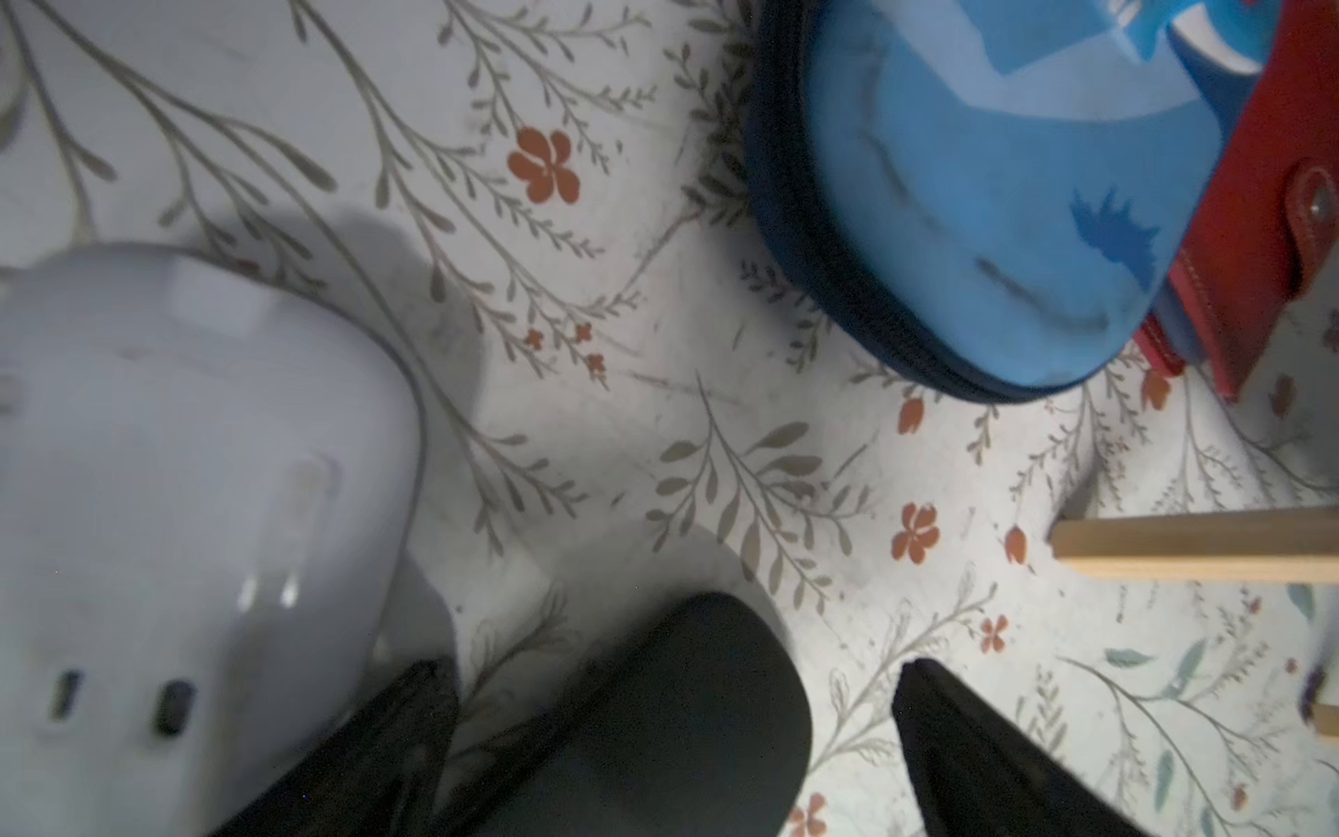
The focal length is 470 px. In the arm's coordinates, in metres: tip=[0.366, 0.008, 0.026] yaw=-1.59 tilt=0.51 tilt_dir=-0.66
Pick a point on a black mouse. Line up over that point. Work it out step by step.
Black mouse: at (653, 723)
Going straight down, the gripper lands at: (647, 642)
Error right in the image ≈ -0.005 m
Error up in the image ≈ -0.005 m
Image right, in the arm's axes = (cos(yaw), sin(yaw)) = (cos(-1.59), sin(-1.59)) = (-0.019, -1.000)
Image up, in the arm's axes = (-sin(yaw), cos(yaw)) = (1.000, -0.019)
Move = error right × image right + error up × image up = -0.005 × (-0.019, -1.000) + (-0.005) × (1.000, -0.019) = (-0.005, 0.005) m
New position = tip + move = (0.366, 0.008) + (-0.005, 0.005) = (0.361, 0.013) m
Distance to move = √((-0.005)² + 0.005²) = 0.007 m
Lined up before the move (within 0.02 m)? 0.007 < 0.02, so yes
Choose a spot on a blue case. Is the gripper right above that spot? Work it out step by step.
Blue case: at (1015, 181)
Going straight down, the gripper lands at: (647, 642)
Error right in the image ≈ 0.061 m
Error up in the image ≈ 0.092 m
Image right, in the arm's axes = (cos(yaw), sin(yaw)) = (cos(-1.59), sin(-1.59)) = (-0.019, -1.000)
Image up, in the arm's axes = (-sin(yaw), cos(yaw)) = (1.000, -0.019)
Move = error right × image right + error up × image up = 0.061 × (-0.019, -1.000) + 0.092 × (1.000, -0.019) = (0.091, -0.063) m
New position = tip + move = (0.366, 0.008) + (0.091, -0.063) = (0.457, -0.055) m
Distance to move = √(0.091² + (-0.063)²) = 0.111 m
Lined up (within 0.02 m)? 0.111 ≥ 0.02, so no
